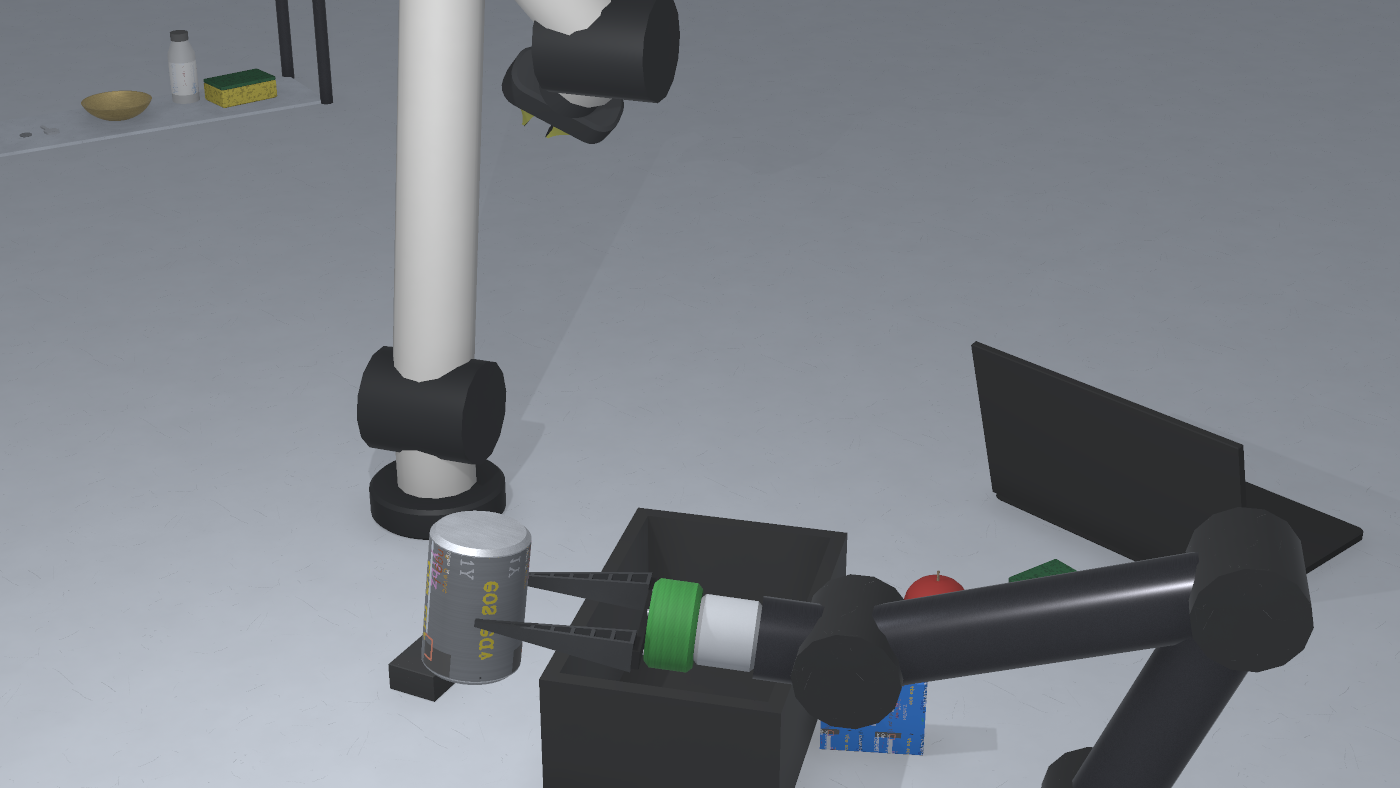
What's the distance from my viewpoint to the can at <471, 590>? I'd estimate 1.42 m.
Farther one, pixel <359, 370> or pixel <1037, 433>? pixel <359, 370>
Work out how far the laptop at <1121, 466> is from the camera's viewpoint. The depth is 1.95 m.
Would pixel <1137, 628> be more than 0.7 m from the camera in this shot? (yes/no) Yes.
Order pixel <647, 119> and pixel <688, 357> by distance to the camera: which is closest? Pixel <688, 357> is nearer.
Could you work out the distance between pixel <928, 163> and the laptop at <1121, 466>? About 1.29 m apart.
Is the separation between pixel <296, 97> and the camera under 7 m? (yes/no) Yes.
